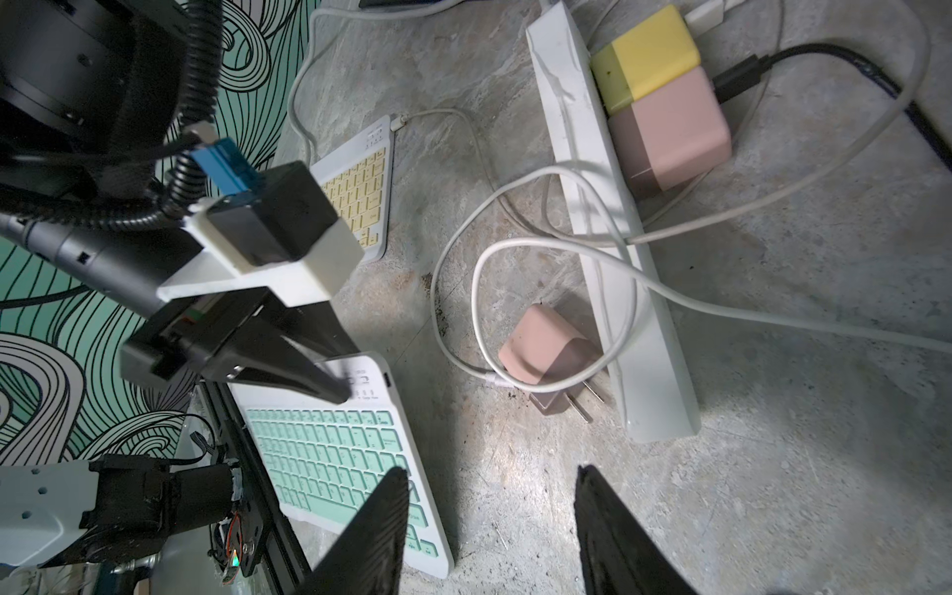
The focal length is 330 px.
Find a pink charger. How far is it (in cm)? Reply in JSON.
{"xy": [669, 131], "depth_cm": 15.8}
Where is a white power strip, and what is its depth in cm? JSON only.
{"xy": [652, 387], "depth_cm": 13.1}
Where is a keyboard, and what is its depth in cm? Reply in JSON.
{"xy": [328, 449], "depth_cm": 26.8}
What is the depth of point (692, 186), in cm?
17.0
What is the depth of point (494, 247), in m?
0.195
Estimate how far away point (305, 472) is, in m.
0.299
